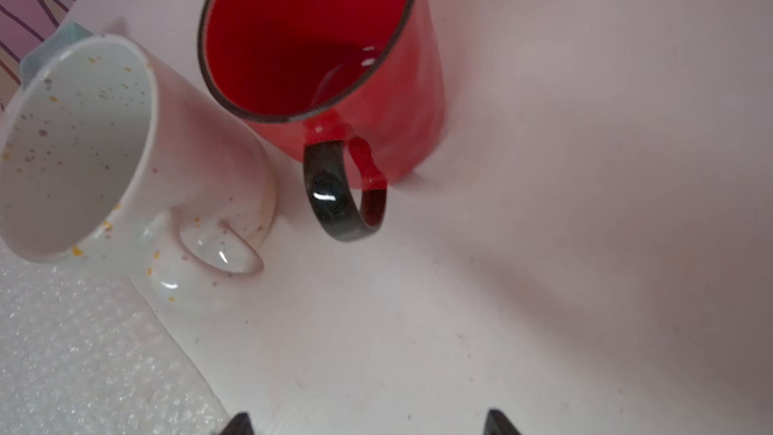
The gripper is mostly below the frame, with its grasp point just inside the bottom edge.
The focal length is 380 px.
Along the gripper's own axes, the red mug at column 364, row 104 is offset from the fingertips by 0.5 centimeters to the left, 6.2 centimeters up and 6.6 centimeters forward.
